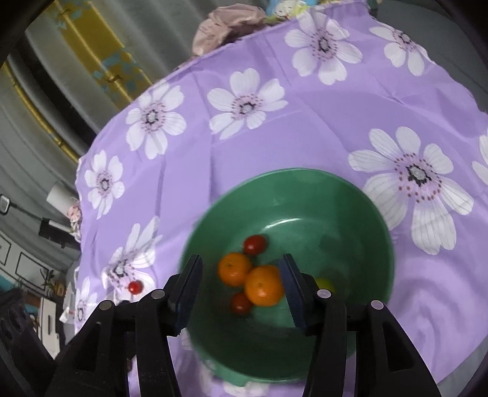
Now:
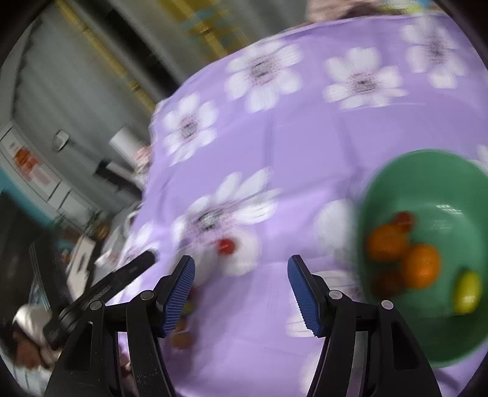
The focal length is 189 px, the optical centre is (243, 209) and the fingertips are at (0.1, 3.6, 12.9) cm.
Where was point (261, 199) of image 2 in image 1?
[149, 246]
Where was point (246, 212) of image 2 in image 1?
[140, 259]
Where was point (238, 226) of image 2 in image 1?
[138, 270]
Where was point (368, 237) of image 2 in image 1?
[216, 266]
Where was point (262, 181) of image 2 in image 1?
[153, 229]
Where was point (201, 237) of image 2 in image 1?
[119, 283]
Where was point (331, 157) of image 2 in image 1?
[199, 195]
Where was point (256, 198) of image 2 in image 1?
[147, 245]
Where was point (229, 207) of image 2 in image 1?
[132, 255]
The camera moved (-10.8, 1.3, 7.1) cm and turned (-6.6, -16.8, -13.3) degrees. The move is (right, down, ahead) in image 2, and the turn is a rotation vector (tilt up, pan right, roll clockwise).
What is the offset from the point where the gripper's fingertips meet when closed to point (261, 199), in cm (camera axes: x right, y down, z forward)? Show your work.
Same point in image 1: (149, 246)
Lens distortion: too large to triangulate
Depth ≈ 28.4 cm
Right of the camera = (x - centre x) · depth / focal length = (261 - 243) · 28.4 / 189 = 2.7 cm
Down from the camera = (y - centre y) · depth / focal length = (199 - 209) · 28.4 / 189 = -1.5 cm
From the fingertips = (right, down, depth) - fingertips = (2.7, -1.5, 28.4) - (0.1, 3.6, 12.9) = (2.6, -5.1, 15.5) cm
Between the fingers? no
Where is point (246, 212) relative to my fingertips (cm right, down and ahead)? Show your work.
Same point in image 1: (140, 259)
Lens distortion: too large to triangulate
Depth ≈ 27.6 cm
Right of the camera = (x - centre x) · depth / focal length = (246 - 243) · 27.6 / 189 = 0.4 cm
Down from the camera = (y - centre y) · depth / focal length = (212 - 209) · 27.6 / 189 = 0.4 cm
From the fingertips = (right, down, depth) - fingertips = (0.4, 0.4, 27.6) - (0.1, 3.6, 12.9) = (0.3, -3.2, 14.7) cm
Between the fingers? no
